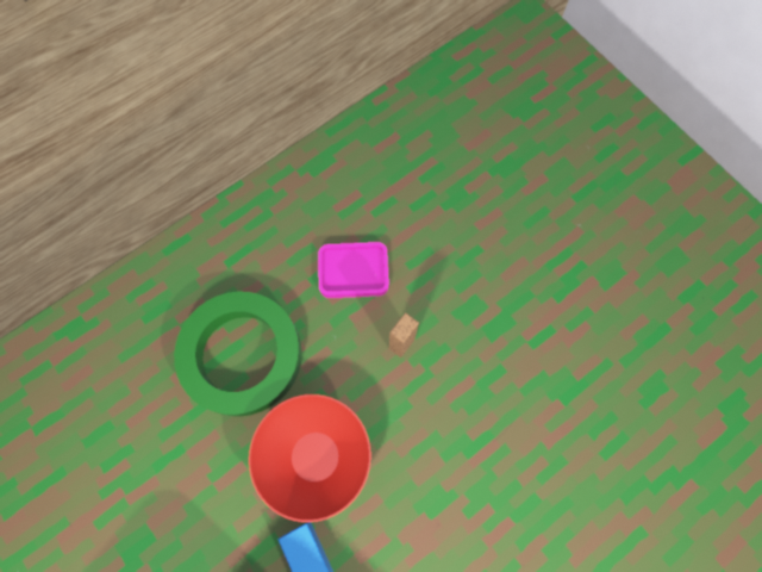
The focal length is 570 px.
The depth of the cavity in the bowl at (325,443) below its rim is 3.9 cm.
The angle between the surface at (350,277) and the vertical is 90 degrees.
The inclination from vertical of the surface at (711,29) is 0 degrees.
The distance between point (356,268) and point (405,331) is 11.7 cm.
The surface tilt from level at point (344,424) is 53 degrees.
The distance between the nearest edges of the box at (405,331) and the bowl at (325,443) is 6.9 cm.
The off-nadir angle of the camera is 17 degrees.
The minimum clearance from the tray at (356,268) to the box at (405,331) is 4.2 cm.
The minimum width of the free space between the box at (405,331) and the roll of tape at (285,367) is 8.4 cm.
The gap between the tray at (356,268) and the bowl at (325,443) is 10.5 cm.
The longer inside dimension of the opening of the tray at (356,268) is 6.2 cm.
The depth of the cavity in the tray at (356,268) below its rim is 0.8 cm.
